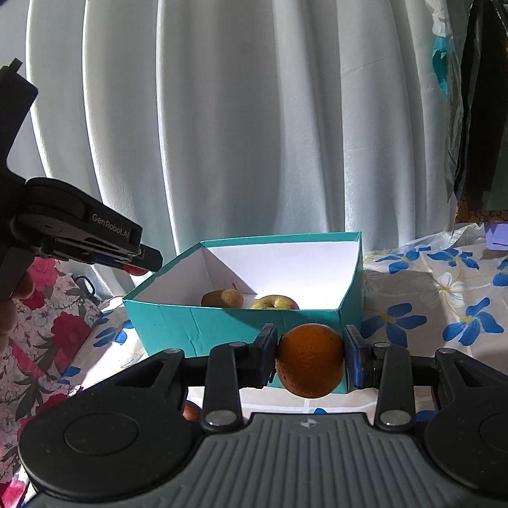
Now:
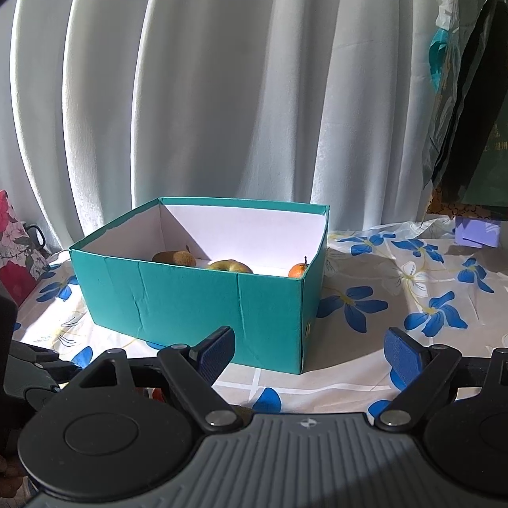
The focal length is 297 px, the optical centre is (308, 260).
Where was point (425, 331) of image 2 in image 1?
[462, 340]
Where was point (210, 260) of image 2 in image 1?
[256, 294]
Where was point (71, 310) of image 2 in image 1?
[129, 353]
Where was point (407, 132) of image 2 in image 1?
[427, 144]
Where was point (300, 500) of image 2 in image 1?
on the gripper
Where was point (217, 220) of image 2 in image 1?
[258, 256]
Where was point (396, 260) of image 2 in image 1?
[433, 273]
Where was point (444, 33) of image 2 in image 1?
[442, 41]
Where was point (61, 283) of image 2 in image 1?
[116, 328]
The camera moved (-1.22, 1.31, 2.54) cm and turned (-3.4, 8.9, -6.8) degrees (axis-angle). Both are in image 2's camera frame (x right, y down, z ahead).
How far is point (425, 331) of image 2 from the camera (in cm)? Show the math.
Same point in image 1: (462, 340)
Lens distortion: too large to triangulate
Depth by eye ≈ 32.2 cm
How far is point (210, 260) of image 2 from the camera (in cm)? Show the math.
Same point in image 1: (256, 294)
Lens distortion: small
Without the rotation = (256, 294) rotated by (3.4, -8.9, 6.8) degrees = (204, 268)
Disparity in y = 268 - 260 = 8 px, too small to triangulate
Depth by eye ≈ 47.7 cm
